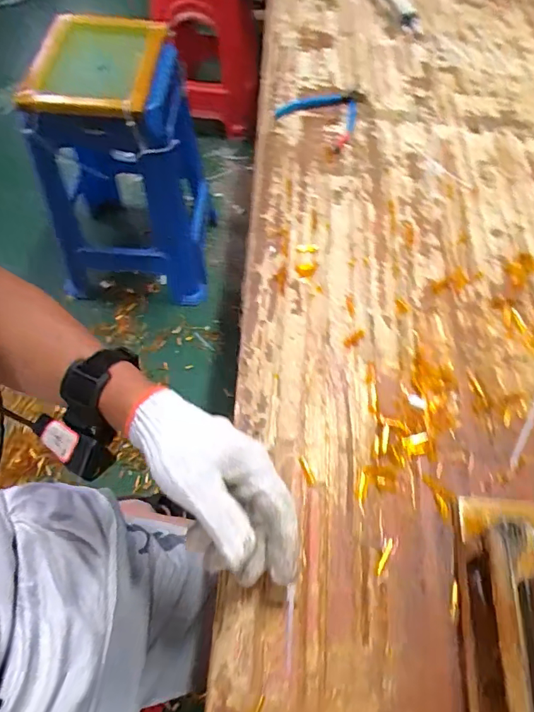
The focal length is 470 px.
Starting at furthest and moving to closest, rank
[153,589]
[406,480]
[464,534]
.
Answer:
[153,589]
[406,480]
[464,534]

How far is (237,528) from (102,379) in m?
0.156

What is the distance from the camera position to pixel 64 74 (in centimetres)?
118.5

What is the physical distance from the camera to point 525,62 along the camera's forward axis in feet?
2.490

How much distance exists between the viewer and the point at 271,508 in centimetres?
32.7

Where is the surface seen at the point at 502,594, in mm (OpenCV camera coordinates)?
(147, 150, 290)

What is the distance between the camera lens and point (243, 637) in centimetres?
33.9

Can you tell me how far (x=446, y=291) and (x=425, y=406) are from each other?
0.150 m

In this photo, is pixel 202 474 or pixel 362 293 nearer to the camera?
pixel 202 474

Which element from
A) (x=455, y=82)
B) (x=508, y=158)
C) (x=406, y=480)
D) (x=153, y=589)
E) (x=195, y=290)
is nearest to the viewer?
(x=406, y=480)

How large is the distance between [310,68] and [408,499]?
647 mm

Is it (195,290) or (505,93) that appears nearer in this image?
(505,93)

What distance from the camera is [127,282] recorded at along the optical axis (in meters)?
1.402

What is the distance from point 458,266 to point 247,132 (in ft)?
4.491

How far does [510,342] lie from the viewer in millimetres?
489

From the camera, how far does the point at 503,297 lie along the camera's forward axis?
51.8cm

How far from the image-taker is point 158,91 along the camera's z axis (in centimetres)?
110.1

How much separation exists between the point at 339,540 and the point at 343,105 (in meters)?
0.586

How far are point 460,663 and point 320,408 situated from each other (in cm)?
22.3

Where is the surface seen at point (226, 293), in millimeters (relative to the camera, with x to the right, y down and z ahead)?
(-119, -181, 1378)

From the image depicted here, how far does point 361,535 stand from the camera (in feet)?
1.255

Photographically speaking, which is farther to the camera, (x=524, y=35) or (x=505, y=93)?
(x=524, y=35)

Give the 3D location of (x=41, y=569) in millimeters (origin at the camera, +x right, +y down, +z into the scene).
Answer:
(-213, 203, 445)
